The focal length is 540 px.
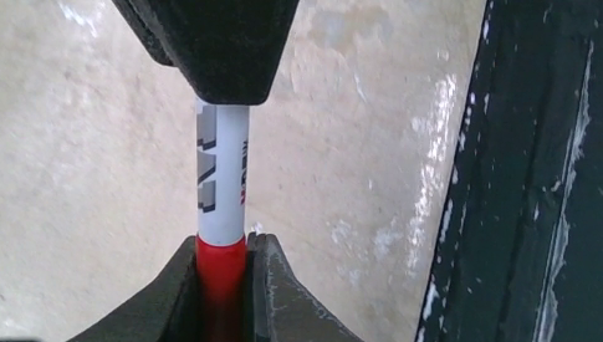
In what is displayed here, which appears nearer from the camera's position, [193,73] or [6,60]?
[193,73]

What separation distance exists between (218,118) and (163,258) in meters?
0.209

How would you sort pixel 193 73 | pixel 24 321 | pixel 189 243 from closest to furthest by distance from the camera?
pixel 193 73 → pixel 189 243 → pixel 24 321

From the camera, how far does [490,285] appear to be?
29.7 centimetres

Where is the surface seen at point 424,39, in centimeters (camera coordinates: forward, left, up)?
(31.6, -7.2, 7.7)

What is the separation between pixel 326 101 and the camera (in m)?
0.306

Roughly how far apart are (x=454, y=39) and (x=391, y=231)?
0.119m

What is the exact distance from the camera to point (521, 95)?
1.028 feet

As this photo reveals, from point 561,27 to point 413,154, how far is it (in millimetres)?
116

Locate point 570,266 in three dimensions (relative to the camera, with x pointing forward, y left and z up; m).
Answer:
(0.299, -0.145, -0.052)

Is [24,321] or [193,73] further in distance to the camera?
[24,321]

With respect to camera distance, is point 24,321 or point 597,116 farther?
point 597,116

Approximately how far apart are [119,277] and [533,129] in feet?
0.802

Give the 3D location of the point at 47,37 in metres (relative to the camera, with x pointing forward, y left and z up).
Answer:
(0.296, 0.147, 0.077)

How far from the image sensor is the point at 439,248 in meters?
0.299

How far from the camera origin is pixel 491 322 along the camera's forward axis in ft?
0.965

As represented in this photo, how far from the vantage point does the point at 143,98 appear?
296 millimetres

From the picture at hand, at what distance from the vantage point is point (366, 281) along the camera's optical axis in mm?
295

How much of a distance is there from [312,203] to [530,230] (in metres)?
0.120

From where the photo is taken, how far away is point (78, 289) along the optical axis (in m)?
0.280

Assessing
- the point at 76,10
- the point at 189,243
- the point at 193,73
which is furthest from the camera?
the point at 76,10

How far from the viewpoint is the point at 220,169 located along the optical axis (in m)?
0.100

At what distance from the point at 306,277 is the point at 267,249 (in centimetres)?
16.4
